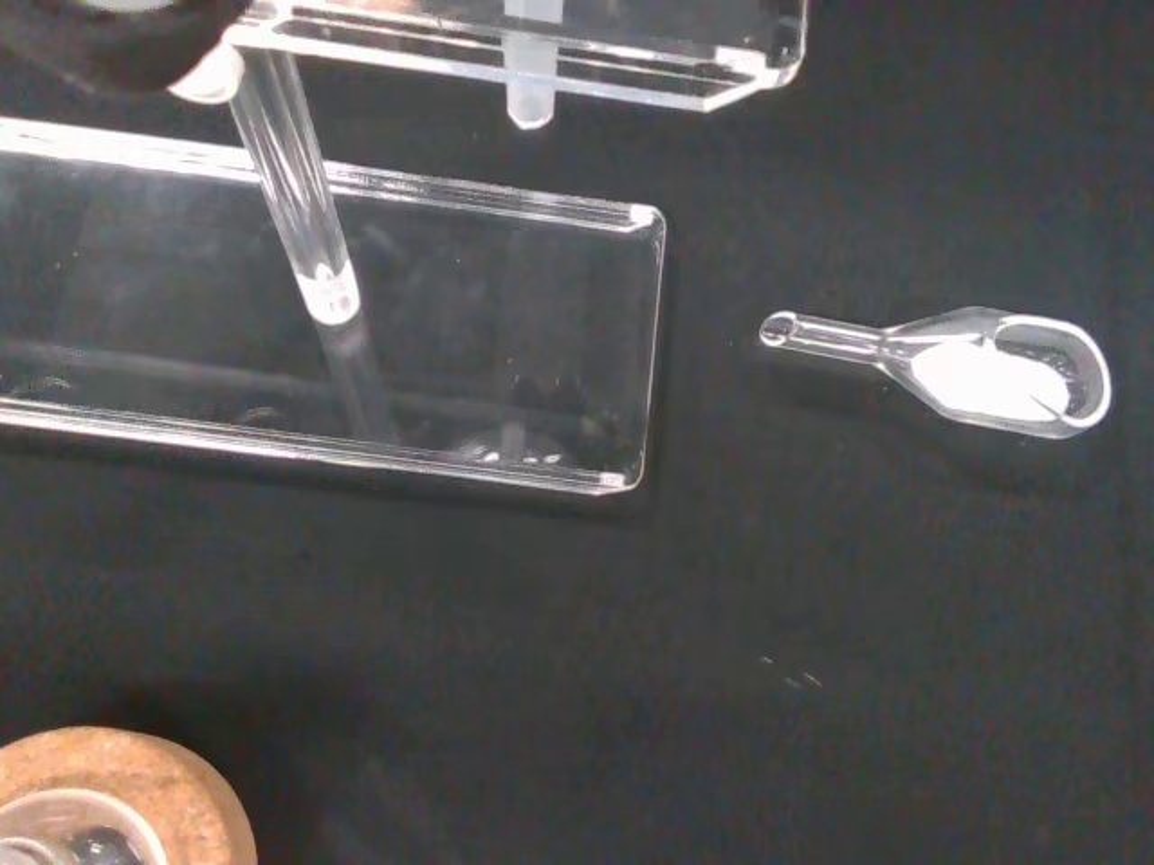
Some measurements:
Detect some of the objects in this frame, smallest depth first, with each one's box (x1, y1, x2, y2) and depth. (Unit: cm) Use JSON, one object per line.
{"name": "clear plastic tray", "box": [229, 0, 806, 112], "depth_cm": 16.0}
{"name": "translucent plastic tube", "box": [231, 50, 397, 442], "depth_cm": 23.6}
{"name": "clear plastic tray", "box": [0, 119, 665, 494], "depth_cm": 33.7}
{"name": "glass weighing funnel", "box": [761, 308, 1113, 440], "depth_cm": 33.9}

